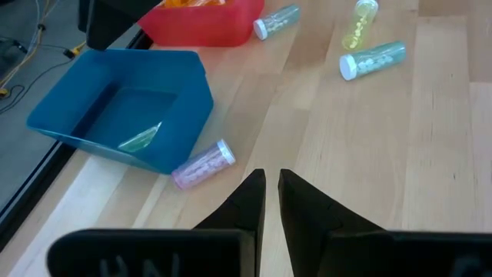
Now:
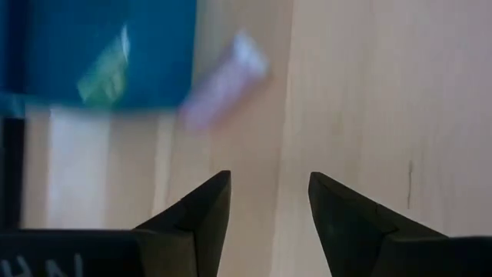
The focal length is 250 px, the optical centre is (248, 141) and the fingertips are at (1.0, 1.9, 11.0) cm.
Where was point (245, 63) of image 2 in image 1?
[222, 153]
